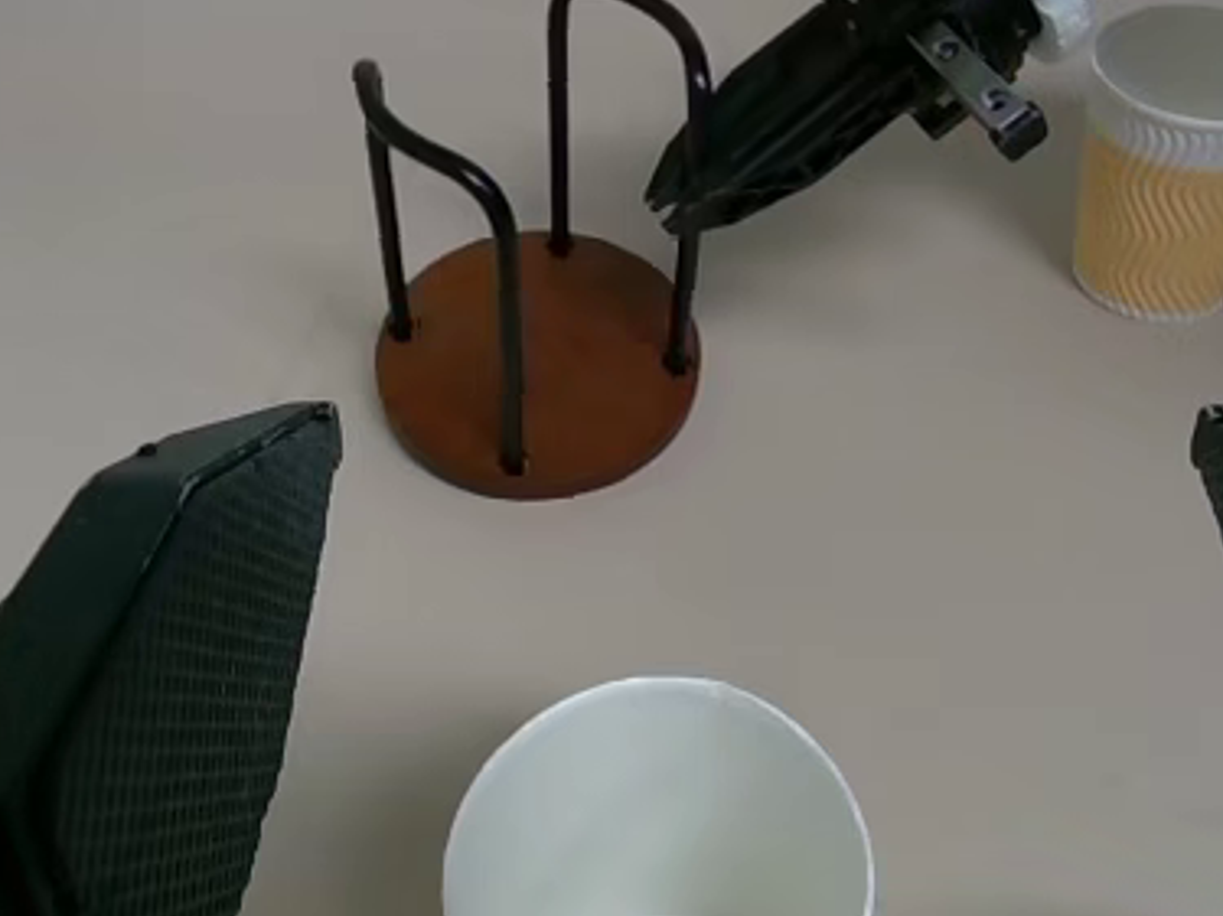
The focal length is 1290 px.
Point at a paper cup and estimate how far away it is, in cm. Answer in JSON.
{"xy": [660, 855], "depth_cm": 27.8}
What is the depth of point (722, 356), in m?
0.408
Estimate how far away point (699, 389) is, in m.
0.398
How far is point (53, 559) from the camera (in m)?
0.070
